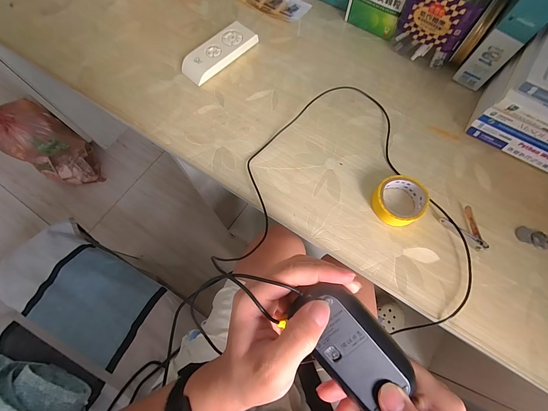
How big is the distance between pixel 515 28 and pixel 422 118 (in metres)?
0.132

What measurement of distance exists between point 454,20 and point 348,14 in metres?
0.165

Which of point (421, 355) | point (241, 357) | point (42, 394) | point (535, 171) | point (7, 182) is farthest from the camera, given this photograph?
point (7, 182)

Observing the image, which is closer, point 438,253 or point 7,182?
point 438,253

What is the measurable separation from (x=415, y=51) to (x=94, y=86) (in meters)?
0.501

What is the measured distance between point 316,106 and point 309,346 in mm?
331

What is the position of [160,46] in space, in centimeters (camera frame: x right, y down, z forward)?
(-18.8, -26.3, 43.4)

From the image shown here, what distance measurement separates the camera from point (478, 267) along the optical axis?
1.019 feet

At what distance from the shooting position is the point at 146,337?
1.622 ft

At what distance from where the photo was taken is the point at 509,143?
351mm

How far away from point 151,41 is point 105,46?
7.3 centimetres

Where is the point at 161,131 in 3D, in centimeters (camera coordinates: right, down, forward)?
(-16.3, -10.8, 38.2)

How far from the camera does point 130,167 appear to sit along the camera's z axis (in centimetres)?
111.2

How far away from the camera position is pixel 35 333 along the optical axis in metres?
0.472

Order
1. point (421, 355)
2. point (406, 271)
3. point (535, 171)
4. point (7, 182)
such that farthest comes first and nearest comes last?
1. point (7, 182)
2. point (421, 355)
3. point (535, 171)
4. point (406, 271)

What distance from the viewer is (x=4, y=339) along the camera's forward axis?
0.465 m

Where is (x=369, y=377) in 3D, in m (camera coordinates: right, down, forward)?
(0.069, 0.125, 0.190)

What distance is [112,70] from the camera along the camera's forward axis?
410mm

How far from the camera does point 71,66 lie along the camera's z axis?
1.335 ft

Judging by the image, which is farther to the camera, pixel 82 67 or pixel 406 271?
pixel 82 67

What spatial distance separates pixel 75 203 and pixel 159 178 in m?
0.324

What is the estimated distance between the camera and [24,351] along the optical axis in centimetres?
46.4

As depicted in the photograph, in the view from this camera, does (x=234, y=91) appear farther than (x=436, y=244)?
Yes
